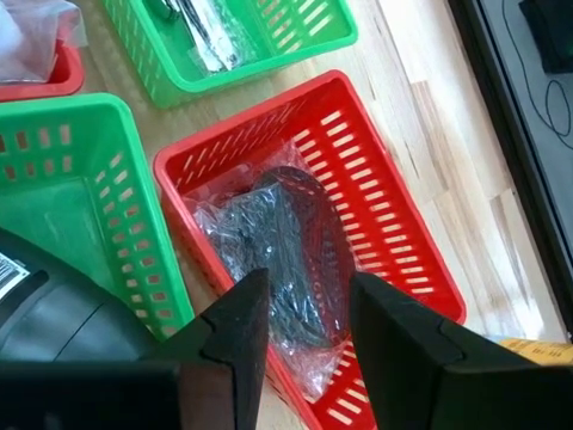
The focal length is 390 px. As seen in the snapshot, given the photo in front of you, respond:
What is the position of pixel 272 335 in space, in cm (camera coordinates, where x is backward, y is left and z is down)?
(-17.5, 0.6, 5.5)

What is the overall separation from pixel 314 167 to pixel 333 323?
0.296 feet

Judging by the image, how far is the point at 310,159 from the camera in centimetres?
23.1

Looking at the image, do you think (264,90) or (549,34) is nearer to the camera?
(264,90)

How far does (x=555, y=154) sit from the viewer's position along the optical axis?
216.4 centimetres

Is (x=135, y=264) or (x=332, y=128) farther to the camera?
(x=332, y=128)

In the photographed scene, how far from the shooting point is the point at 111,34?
0.641ft

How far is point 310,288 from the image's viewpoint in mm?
188

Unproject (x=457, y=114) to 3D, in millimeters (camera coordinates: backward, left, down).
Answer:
(-344, -150, -88)

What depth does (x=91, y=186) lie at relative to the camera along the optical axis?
173mm

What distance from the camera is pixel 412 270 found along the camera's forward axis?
22.7cm

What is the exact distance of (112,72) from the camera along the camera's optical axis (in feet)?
0.634

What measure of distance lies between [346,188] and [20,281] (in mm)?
165

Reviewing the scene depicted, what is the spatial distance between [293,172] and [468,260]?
0.200 metres

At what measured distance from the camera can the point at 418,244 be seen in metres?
0.217

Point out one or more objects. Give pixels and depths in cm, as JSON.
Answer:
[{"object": "wrapped dark disc", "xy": [278, 258], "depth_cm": 17.8}, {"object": "red basket", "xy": [392, 227], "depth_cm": 22.1}]

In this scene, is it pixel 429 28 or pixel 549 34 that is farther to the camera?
pixel 549 34

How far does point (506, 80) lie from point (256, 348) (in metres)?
0.380
